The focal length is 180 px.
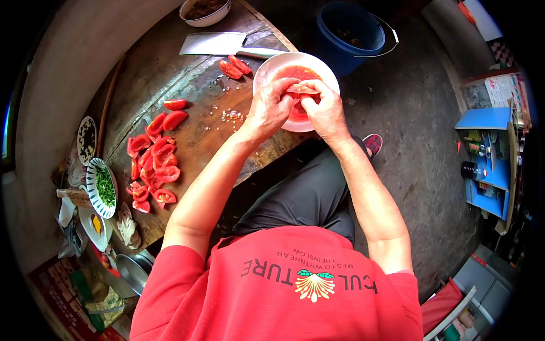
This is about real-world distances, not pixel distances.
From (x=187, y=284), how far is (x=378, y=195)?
0.990 feet

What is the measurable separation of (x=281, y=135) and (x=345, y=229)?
0.266 metres

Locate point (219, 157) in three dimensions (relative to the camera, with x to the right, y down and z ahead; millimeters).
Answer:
(-77, -22, 256)

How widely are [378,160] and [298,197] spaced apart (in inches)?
34.15

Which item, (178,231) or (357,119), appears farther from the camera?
(357,119)

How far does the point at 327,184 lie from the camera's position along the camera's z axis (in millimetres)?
342

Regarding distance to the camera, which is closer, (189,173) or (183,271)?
(183,271)

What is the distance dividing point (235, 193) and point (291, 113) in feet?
2.461

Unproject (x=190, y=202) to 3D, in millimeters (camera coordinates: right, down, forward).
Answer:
(-124, 46, 248)

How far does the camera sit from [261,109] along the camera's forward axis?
0.246 meters

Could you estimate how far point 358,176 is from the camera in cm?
25.2

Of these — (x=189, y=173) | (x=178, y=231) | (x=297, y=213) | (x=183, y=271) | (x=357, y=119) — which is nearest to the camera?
(x=183, y=271)

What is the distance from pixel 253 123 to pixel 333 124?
12.0 centimetres

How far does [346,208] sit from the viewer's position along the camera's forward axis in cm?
38.6

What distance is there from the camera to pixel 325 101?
24.8 cm

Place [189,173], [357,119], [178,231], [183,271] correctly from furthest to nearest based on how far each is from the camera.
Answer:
[357,119] → [189,173] → [178,231] → [183,271]

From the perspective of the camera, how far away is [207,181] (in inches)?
9.94

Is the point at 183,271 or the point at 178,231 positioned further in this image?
the point at 178,231

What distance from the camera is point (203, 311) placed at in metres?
0.131

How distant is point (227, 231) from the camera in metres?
0.388

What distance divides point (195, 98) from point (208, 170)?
223 millimetres

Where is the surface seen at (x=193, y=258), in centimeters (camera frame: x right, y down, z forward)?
(-11.0, 12.3, 21.0)

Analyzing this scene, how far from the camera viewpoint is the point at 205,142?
0.380m
